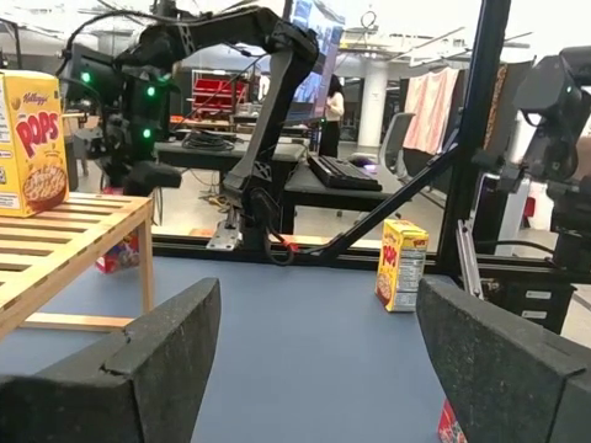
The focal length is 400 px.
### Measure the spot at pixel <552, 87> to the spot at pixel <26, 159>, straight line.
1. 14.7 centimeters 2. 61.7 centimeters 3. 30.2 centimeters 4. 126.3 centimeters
2

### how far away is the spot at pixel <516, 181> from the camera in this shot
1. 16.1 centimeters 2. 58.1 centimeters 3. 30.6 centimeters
2

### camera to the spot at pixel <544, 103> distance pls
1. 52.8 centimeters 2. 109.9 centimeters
1

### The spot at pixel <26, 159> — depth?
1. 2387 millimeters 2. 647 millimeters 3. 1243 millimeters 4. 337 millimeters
4

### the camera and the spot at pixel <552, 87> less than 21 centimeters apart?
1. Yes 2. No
2

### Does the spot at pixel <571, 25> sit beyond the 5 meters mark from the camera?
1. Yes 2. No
2

